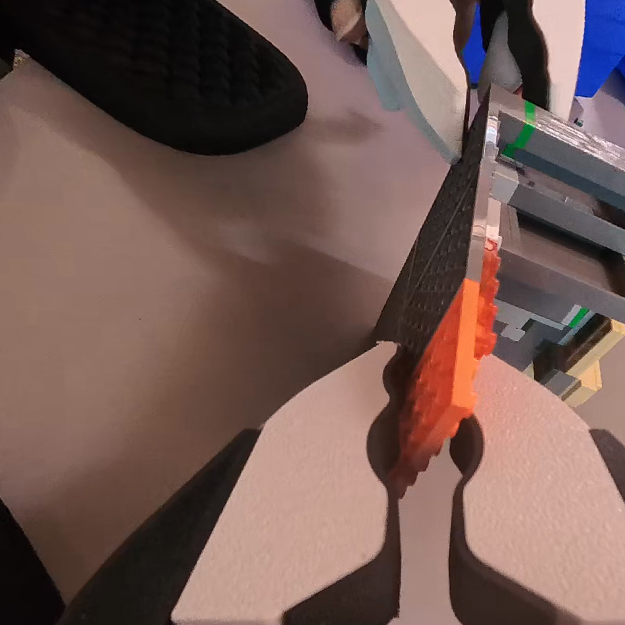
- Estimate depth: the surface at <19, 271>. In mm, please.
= 236
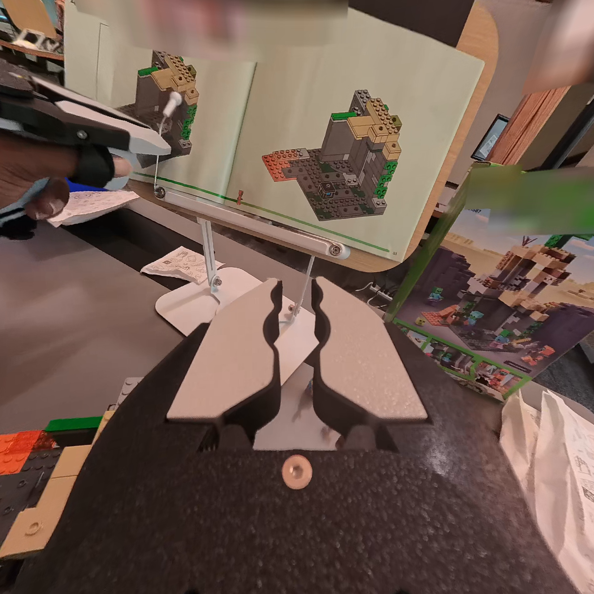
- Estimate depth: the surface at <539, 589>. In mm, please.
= 37
